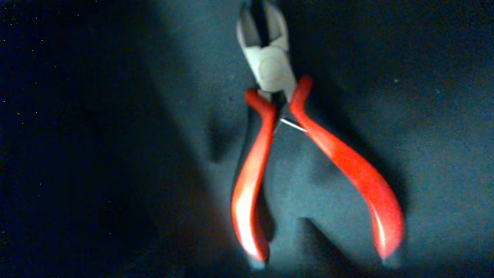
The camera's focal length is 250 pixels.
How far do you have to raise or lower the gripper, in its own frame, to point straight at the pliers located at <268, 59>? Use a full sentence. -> The up/down offset of the pliers located at <268, 59> from the tool axis, in the gripper's own frame, is 0.060 m up.
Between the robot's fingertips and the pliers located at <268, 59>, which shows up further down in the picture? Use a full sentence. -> The robot's fingertips are further down in the picture.
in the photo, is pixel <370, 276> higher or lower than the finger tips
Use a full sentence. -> Pixel <370, 276> is lower in the photo.
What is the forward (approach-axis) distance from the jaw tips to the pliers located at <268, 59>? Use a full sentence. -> Only counting the approach direction, the pliers located at <268, 59> is forward of the fingertip plane by 0.019 m.
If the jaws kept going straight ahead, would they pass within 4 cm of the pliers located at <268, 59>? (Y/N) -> N
